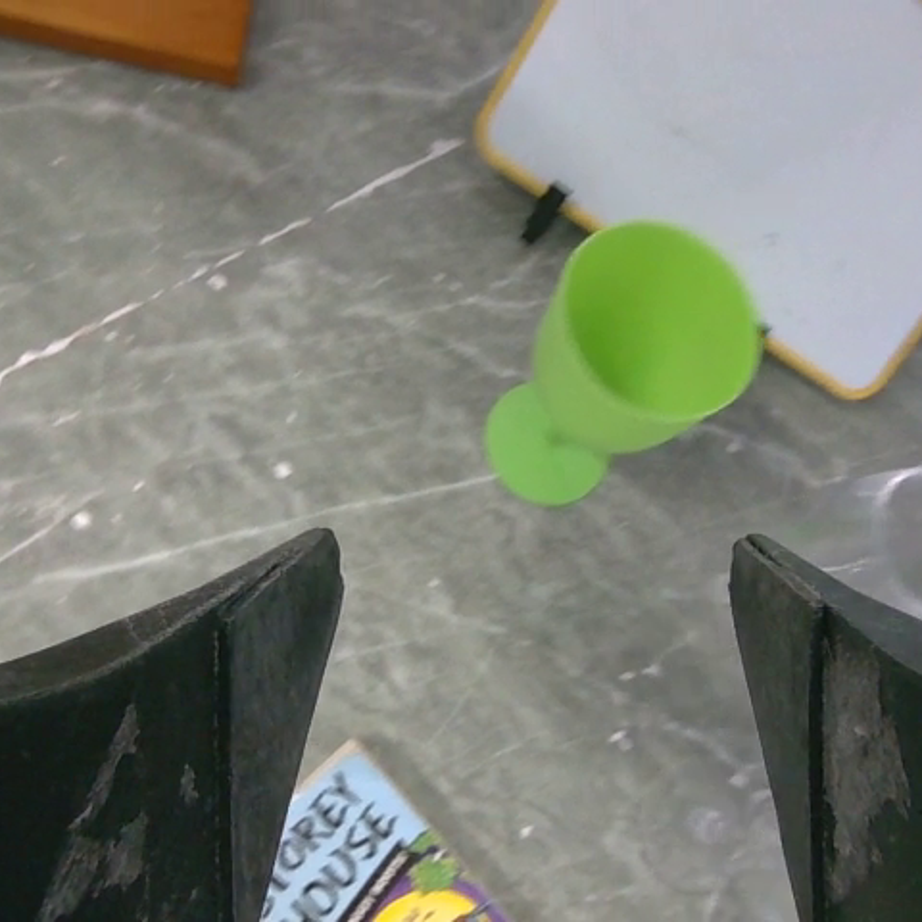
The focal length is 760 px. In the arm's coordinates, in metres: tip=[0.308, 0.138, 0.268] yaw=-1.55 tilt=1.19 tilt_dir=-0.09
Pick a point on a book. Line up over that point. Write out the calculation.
Book: at (360, 855)
Where the gripper would land: (419, 625)
Error right in the image ≈ -0.023 m
Error up in the image ≈ -0.103 m
Image right, in the arm's axes = (cos(yaw), sin(yaw)) = (cos(-1.55), sin(-1.55)) = (0.021, -1.000)
Image up, in the arm's axes = (-sin(yaw), cos(yaw)) = (1.000, 0.021)
Move = error right * image right + error up * image up = -0.023 * (0.021, -1.000) + (-0.103) * (1.000, 0.021) = (-0.103, 0.021) m
New position = tip + move = (0.308, 0.138) + (-0.103, 0.021) = (0.205, 0.159) m
Distance to move = sqrt((-0.103)^2 + 0.021^2) = 0.105 m
Already lined up (within 0.02 m)? 0.105 >= 0.02, so no
